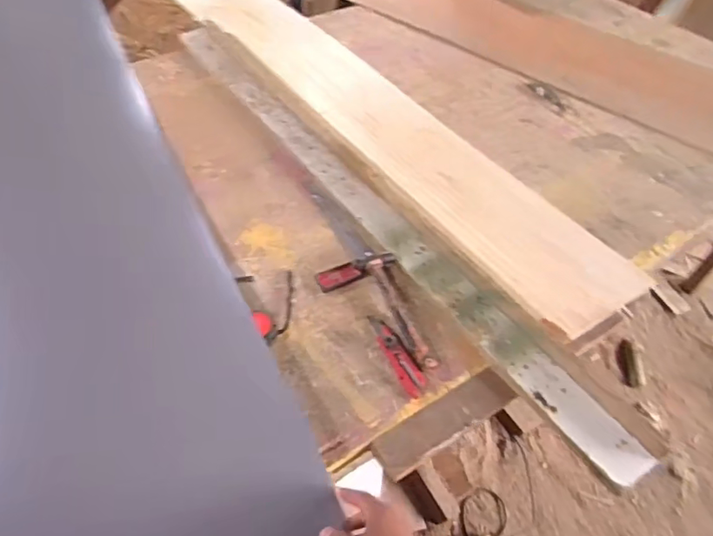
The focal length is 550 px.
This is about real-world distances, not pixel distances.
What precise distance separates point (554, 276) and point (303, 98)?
2.597 ft

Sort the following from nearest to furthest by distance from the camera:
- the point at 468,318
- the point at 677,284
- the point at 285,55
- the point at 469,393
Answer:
the point at 469,393 < the point at 468,318 < the point at 285,55 < the point at 677,284

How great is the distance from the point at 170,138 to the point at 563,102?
0.996 metres

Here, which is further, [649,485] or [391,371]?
[649,485]

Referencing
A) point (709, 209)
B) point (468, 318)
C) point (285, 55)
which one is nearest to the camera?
point (468, 318)

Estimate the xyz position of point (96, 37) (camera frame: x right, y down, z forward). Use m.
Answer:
(-0.804, -0.713, 1.715)

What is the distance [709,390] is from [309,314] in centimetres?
158.0

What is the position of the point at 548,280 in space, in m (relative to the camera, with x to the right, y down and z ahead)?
(0.352, 0.023, 1.016)

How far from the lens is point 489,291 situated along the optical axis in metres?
0.943

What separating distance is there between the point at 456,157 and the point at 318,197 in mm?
333

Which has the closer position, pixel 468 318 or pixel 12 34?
pixel 468 318

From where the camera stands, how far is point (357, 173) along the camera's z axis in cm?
118.8

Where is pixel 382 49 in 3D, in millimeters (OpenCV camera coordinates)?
(73, -625, 1583)

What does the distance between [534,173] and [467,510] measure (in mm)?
964

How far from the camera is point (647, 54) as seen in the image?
1459mm

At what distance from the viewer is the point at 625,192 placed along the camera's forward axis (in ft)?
4.101

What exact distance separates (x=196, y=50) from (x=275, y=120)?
430 millimetres

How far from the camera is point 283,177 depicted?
1.167m

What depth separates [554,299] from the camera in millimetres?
987

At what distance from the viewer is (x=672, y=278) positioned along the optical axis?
2.055m

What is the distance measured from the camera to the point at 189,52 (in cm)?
154.9

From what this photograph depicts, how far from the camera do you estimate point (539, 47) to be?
171.0 cm

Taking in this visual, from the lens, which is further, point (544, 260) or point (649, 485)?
point (649, 485)
